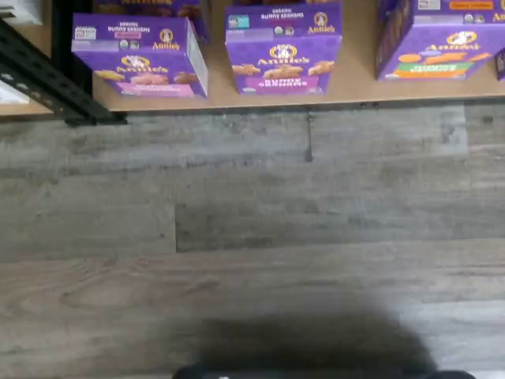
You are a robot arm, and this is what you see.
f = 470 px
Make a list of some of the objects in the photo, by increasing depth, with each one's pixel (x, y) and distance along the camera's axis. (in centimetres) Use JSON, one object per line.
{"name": "purple snack box", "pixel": [140, 56], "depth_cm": 58.1}
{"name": "purple snack box", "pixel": [289, 49], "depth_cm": 58.9}
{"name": "purple snack box", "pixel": [421, 39], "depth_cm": 59.9}

